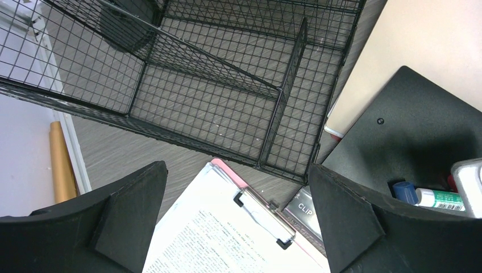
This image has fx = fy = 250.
Where's the pink clipboard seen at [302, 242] relative to the claw, left or right?
right
Determine the axial distance between the fingertips and the beige folder seen at [426, 37].
around 8.1 in
Along the line the hand is pointing, how far ahead of the fingertips does the pink clipboard lie?
around 0.8 in
How far must the arm move sideways so the gripper is aligned with the beige folder seen at [426, 37]?
9.2 in right
